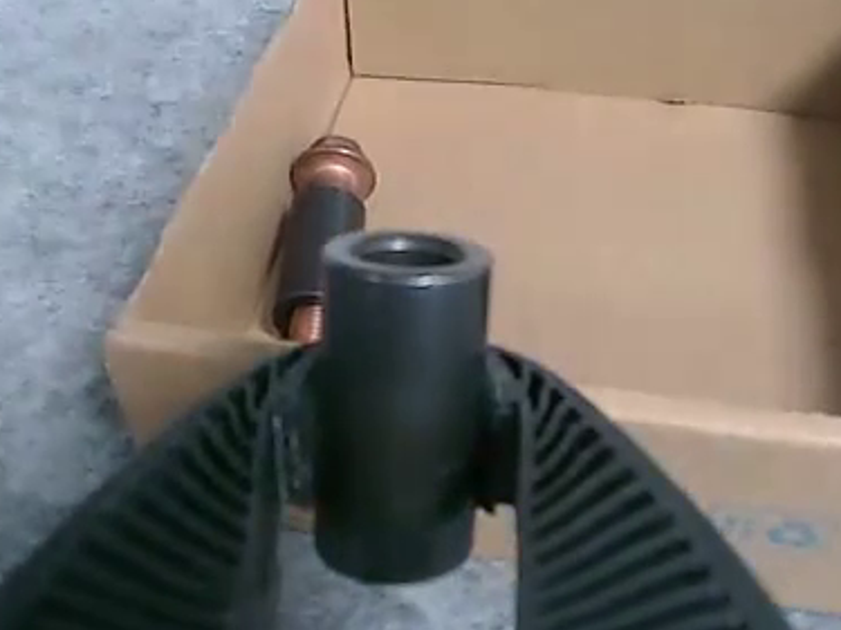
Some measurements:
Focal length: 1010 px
The span of the black sleeve along its longest direction is 4.0 centimeters.
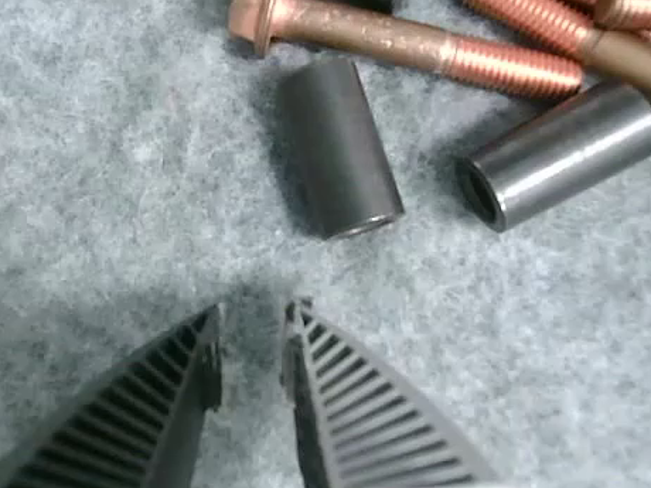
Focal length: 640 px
The span of the dark sleeve along its longest direction is 3.5 centimeters.
